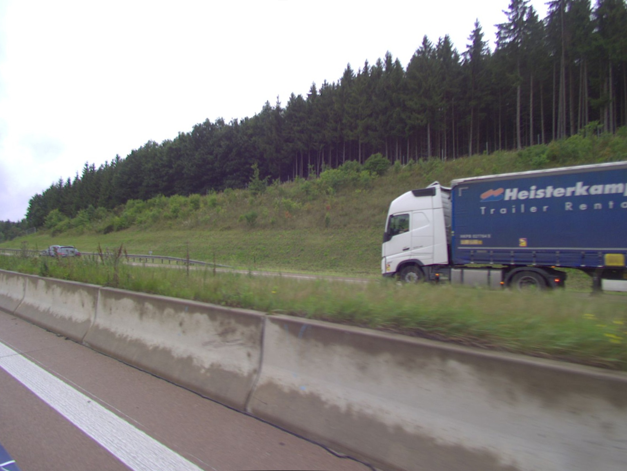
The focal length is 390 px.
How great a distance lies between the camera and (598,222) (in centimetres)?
1167

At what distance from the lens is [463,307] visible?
9.50 ft

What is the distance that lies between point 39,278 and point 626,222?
14463 mm

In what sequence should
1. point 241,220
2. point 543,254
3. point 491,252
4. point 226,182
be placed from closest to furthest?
point 543,254 < point 491,252 < point 241,220 < point 226,182

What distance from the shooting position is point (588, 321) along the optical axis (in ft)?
8.28

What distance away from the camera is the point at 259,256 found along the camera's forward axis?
36869 millimetres

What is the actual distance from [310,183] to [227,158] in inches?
1103

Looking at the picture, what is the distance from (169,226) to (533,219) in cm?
5436

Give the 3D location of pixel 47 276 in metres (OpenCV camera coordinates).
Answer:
(-5.22, 0.79, 7.30)

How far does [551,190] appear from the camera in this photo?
12.3 metres

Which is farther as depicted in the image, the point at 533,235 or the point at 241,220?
the point at 241,220

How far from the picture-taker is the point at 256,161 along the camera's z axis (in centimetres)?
7320

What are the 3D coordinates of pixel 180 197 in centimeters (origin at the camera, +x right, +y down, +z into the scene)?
(-2591, -715, 7403)

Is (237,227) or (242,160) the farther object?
(242,160)

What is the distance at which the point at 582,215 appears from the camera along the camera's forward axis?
11.9 meters

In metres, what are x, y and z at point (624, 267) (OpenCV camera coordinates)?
(8.34, 0.84, 11.22)

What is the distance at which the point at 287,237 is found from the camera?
39893mm

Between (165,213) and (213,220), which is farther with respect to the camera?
(165,213)

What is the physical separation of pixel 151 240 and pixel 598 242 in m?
55.0

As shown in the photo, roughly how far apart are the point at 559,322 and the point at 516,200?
11.4m

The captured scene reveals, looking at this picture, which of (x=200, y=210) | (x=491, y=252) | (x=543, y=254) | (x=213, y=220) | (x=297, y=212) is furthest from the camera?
(x=200, y=210)

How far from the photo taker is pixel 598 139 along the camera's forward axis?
105ft

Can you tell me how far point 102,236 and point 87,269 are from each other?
71.3m
